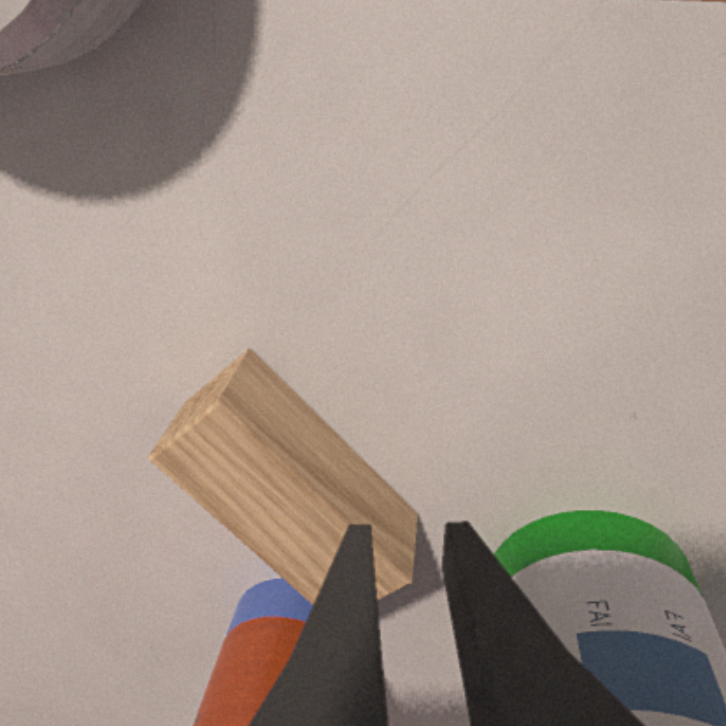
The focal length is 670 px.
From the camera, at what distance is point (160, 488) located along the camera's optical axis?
0.195 meters

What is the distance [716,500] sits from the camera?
0.174m

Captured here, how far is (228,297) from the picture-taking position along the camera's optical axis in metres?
0.163

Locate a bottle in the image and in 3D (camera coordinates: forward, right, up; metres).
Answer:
(653,651), at (0.141, 0.059, -0.059)

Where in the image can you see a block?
(283, 479)

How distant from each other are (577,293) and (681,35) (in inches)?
2.06

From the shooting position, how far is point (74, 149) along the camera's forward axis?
0.150 metres

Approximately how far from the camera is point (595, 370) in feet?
0.528

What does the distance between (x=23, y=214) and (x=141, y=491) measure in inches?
3.36

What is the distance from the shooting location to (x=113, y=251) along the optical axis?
0.161 meters

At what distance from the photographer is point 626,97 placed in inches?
5.24

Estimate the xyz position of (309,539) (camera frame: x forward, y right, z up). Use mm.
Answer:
(160, -13, -42)

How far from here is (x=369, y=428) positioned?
17.6cm

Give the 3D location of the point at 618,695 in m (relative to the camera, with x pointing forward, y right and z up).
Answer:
(0.132, 0.049, -0.064)
